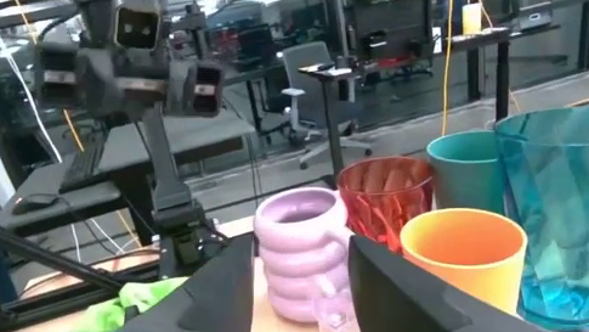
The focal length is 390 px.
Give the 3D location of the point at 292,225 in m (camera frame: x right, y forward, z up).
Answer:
(-0.002, 0.326, -0.049)

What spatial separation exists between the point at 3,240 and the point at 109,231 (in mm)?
2312

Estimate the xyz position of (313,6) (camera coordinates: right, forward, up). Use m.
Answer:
(0.183, 3.935, 1.551)

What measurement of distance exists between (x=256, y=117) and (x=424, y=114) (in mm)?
1791

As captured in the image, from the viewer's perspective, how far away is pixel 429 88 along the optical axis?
4.262 m

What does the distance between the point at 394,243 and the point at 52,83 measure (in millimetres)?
359

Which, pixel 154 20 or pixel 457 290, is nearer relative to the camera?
pixel 457 290

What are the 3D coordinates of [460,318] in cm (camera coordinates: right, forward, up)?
(2.7, 6.4, -2.4)

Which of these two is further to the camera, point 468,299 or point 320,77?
point 320,77

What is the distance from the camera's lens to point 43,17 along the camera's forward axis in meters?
3.152

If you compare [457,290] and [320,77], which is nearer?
[457,290]

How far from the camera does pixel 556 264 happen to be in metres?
0.297

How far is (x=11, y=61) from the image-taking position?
10.282 ft

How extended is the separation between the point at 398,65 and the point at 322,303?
8.300 ft

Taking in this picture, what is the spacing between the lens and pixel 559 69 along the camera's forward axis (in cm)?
482.7

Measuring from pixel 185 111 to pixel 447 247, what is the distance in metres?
0.302

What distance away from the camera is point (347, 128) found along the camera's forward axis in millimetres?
4099

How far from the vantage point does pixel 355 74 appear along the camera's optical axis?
2.613 metres

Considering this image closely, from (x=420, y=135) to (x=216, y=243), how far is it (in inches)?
137.57

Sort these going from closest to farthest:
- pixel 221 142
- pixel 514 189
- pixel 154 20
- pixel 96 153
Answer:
pixel 514 189 → pixel 154 20 → pixel 221 142 → pixel 96 153

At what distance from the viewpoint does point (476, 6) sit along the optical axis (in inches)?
115.78

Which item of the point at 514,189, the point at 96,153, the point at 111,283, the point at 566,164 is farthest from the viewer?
the point at 96,153

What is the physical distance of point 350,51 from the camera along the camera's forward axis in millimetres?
2745
